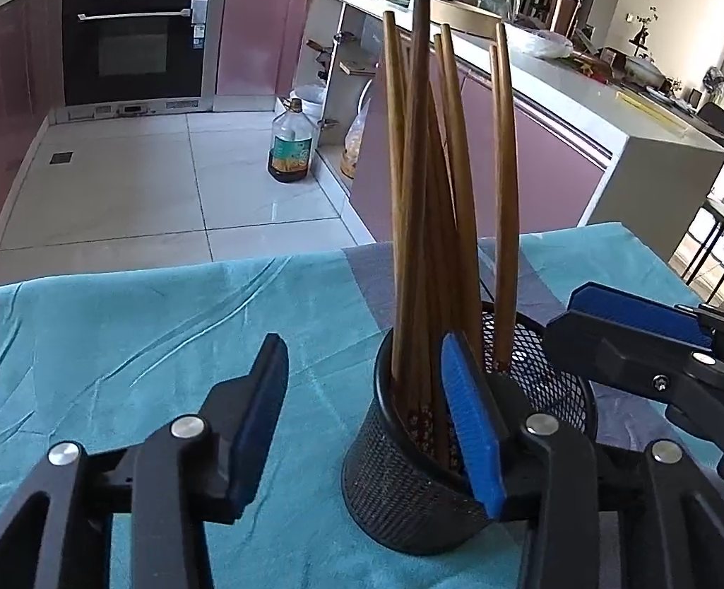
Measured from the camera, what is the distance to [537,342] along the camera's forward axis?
17.4cm

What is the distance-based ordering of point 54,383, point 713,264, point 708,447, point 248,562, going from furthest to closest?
1. point 713,264
2. point 708,447
3. point 54,383
4. point 248,562

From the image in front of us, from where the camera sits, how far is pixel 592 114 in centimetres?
56.6

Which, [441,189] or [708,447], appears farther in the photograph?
[708,447]

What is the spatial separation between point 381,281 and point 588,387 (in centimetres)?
17.7

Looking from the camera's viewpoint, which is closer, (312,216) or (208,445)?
(208,445)

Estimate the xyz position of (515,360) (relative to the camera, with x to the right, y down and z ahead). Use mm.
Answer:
(65, 29, 176)

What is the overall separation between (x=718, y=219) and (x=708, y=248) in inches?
6.93

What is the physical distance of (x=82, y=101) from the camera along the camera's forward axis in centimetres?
169.0

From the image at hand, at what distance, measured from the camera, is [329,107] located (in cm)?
159.3

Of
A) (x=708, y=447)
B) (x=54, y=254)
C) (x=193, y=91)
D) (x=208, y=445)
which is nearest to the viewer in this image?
(x=208, y=445)

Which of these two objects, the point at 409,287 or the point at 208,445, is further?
the point at 409,287

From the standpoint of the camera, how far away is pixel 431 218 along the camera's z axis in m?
0.144

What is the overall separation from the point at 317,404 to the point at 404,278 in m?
0.122

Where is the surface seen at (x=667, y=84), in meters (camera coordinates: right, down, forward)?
(1.616, -1.030, 1.661)

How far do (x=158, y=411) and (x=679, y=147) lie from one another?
87.1 cm

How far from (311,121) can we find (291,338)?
153.0 cm

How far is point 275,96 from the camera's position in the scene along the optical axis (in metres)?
2.126

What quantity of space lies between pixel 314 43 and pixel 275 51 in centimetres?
38.2

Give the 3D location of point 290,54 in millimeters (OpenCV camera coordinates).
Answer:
(-361, -1178, 1905)

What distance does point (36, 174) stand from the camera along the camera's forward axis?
139.7cm

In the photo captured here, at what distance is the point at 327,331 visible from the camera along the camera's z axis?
10.66 inches

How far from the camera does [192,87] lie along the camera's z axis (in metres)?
1.914
